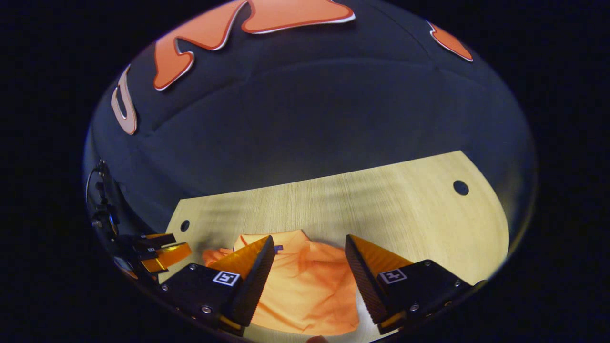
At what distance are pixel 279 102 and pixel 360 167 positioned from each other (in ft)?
0.819

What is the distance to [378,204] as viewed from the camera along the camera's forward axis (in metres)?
0.280

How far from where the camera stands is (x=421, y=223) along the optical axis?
0.701 feet

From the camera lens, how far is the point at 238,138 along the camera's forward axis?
263 millimetres

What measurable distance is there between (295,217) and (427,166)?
0.360 metres

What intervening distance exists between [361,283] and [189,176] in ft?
1.578

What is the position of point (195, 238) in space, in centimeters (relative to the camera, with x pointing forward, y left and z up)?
(31.1, 31.2, -20.2)

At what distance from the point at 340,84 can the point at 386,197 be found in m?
0.256

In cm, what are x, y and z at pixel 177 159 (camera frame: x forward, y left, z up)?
(29.6, 33.8, 4.9)

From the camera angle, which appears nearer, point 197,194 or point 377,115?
point 377,115

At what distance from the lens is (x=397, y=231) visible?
0.223 meters

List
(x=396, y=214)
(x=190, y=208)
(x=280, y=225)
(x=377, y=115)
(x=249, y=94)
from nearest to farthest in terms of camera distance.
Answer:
1. (x=249, y=94)
2. (x=377, y=115)
3. (x=396, y=214)
4. (x=280, y=225)
5. (x=190, y=208)

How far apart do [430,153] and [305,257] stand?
412 mm

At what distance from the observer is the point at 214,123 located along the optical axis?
8.90 inches

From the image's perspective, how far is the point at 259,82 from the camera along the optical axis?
17.4cm

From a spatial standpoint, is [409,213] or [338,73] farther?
[409,213]

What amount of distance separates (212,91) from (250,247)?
0.827 ft

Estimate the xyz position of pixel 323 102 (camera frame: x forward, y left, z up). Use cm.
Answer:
(20.8, -2.7, 12.7)

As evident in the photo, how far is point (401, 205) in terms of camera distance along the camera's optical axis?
259 mm

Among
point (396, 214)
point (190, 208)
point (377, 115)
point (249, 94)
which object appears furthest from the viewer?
point (190, 208)

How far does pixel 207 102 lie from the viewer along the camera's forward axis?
188 mm

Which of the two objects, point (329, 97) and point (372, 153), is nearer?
point (329, 97)

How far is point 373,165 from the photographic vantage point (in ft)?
1.135
